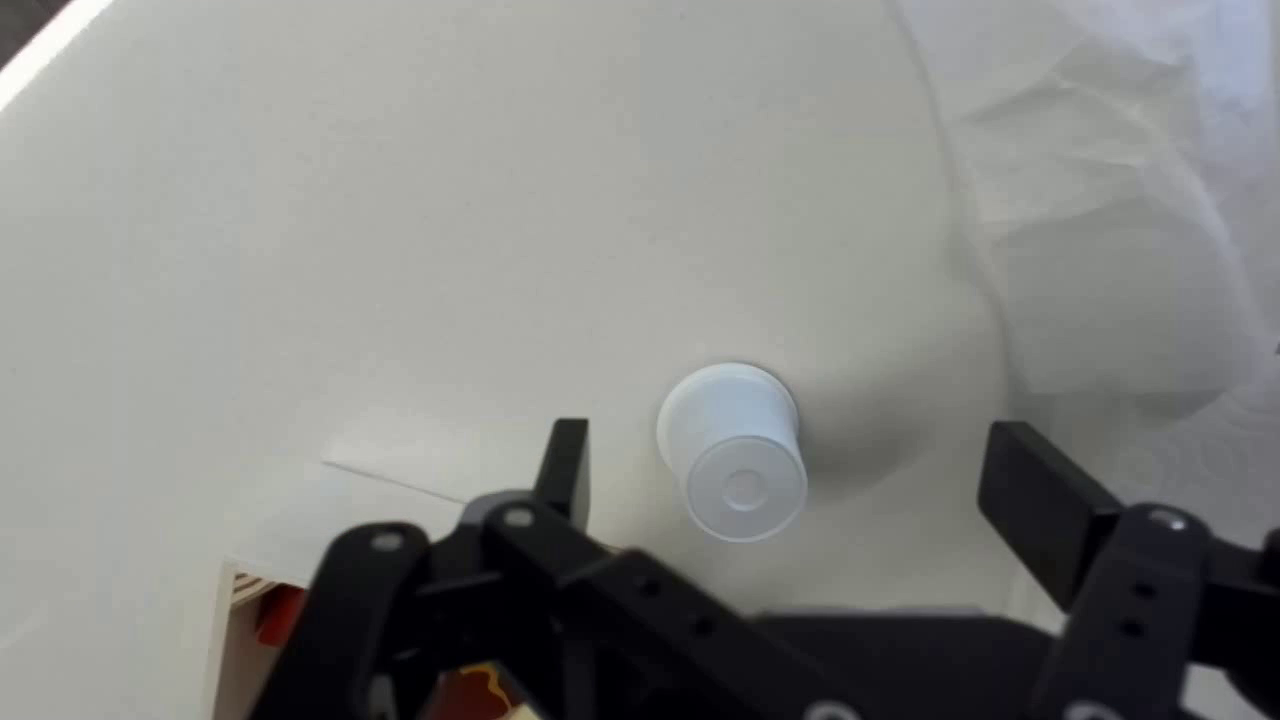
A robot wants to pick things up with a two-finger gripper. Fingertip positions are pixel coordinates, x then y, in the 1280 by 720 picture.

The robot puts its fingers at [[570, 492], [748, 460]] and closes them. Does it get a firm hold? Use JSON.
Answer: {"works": false, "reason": "finger_hits_object"}

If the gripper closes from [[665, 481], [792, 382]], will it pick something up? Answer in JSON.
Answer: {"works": true}

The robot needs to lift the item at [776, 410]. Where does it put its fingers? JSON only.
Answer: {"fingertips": [[639, 452], [823, 421]]}

